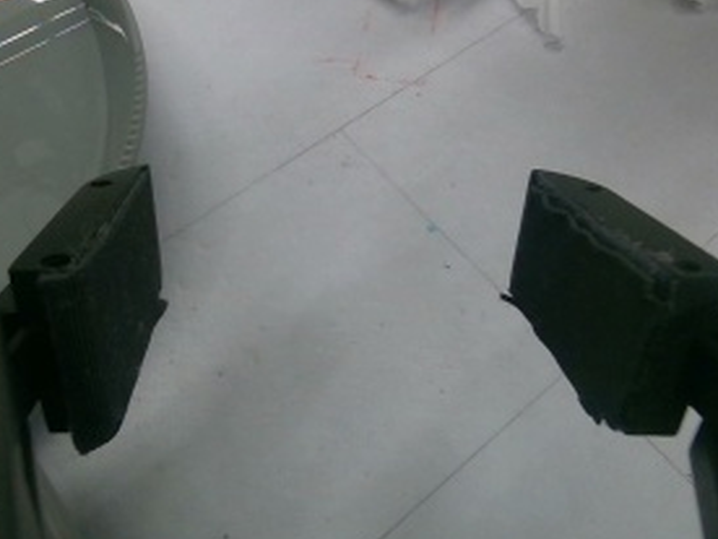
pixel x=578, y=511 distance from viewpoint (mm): 130
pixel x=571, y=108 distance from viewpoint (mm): 179
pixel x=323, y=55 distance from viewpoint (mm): 182
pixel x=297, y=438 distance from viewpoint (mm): 131
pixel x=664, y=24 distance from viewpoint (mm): 197
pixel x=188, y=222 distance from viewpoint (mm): 153
